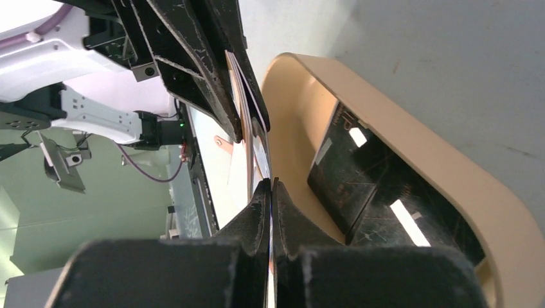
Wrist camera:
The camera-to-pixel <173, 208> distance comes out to 1.070m.
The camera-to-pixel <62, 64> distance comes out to 0.289m.
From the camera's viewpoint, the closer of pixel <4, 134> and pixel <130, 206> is pixel <4, 134>.
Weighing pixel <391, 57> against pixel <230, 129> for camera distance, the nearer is pixel <230, 129>.
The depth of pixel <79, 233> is 1.871m.
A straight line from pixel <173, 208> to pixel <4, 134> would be 0.619m long.
